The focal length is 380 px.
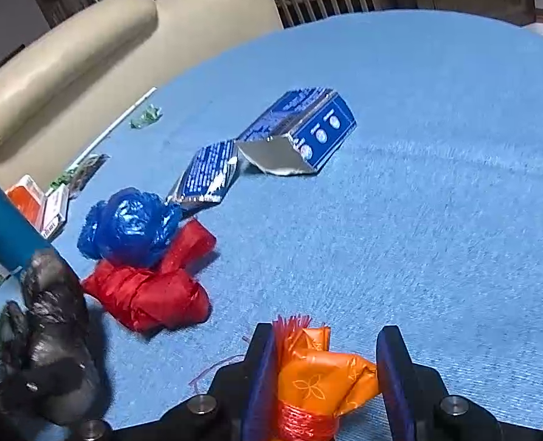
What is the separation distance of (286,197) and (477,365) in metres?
0.193

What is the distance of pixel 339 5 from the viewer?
74.74 inches

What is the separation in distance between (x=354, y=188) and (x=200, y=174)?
14.3cm

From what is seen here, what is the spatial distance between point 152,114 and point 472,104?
0.485 meters

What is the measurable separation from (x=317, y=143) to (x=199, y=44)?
661 mm

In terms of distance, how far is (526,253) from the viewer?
17.6cm

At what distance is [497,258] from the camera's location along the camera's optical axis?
183mm

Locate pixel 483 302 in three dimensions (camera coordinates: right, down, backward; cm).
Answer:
(11.0, 4.3, -17.0)

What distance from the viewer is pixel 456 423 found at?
0.208 feet

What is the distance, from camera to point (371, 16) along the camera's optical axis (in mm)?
583

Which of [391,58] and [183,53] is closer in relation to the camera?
[391,58]

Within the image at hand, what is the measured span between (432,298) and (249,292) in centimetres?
11.7

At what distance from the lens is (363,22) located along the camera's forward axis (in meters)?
0.568

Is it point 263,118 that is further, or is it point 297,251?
point 263,118

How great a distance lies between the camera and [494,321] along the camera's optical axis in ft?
0.522

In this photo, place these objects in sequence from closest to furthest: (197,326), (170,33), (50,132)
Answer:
(197,326), (50,132), (170,33)

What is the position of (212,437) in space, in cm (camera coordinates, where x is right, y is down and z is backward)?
(-1.4, 4.5, -6.9)

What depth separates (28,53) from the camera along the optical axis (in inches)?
22.93

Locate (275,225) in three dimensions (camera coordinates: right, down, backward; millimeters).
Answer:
(3, 4, -280)

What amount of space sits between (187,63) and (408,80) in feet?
1.981

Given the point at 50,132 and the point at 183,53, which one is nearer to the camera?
the point at 50,132

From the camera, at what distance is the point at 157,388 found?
0.217 meters

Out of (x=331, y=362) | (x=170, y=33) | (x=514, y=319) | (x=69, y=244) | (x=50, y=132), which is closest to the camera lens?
(x=331, y=362)
